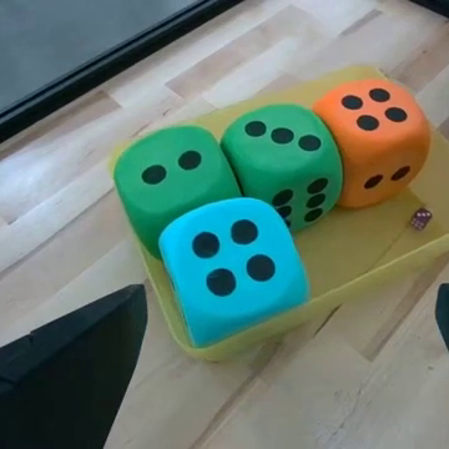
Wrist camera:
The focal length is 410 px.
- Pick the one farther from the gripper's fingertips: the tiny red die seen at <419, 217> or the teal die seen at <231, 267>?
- The tiny red die
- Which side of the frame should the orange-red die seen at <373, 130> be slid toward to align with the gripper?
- Left
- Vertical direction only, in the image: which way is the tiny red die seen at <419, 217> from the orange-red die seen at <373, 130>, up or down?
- Down
